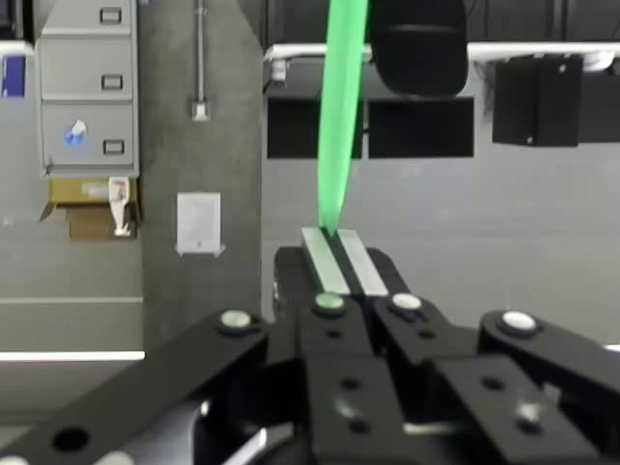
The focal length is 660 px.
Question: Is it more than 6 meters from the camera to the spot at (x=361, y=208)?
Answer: No.

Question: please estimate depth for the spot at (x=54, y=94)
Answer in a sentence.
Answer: The scene depth at the spot at (x=54, y=94) is 2.73 meters.

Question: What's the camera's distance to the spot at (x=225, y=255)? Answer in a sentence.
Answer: The camera sees the spot at (x=225, y=255) at a depth of 3.16 meters.

